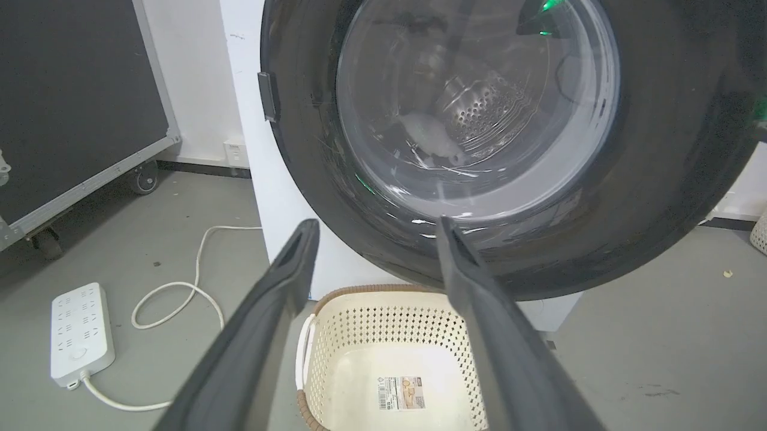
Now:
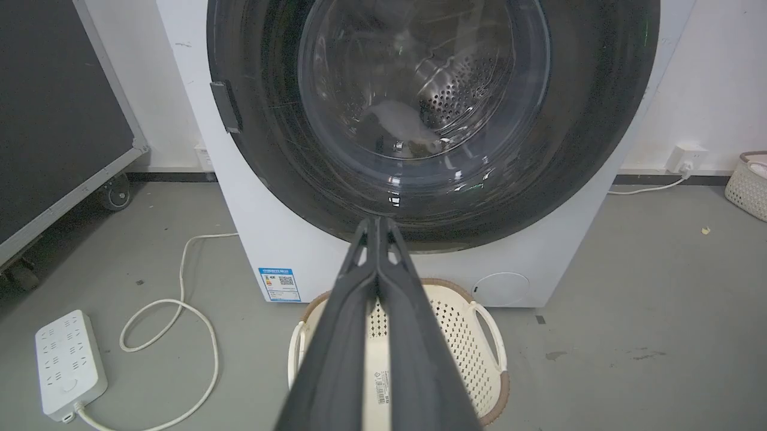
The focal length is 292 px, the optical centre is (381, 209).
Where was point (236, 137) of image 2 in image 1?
[274, 126]
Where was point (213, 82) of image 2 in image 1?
[261, 72]
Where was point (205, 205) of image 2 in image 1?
[226, 199]
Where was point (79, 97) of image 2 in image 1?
[125, 84]
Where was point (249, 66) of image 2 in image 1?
[293, 65]
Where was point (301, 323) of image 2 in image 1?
[312, 316]
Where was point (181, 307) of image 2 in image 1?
[194, 292]
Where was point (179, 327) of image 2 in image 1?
[190, 310]
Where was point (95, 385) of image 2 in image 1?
[103, 356]
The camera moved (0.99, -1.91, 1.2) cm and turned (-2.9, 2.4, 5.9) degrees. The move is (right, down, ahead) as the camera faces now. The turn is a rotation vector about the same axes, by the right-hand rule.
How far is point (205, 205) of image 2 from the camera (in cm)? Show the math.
Match in image 1: (226, 199)
Lens distortion: small
Corrected for the turn = (226, 199) rotated by (2.9, -2.4, -5.9) degrees = (209, 201)
Disparity in x = 209 − 205 = 4 px, too small to triangulate
Depth ≈ 99.8 cm
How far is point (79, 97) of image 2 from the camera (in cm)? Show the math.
Match in image 1: (125, 84)
Lens distortion: too large to triangulate
Depth ≈ 77.8 cm
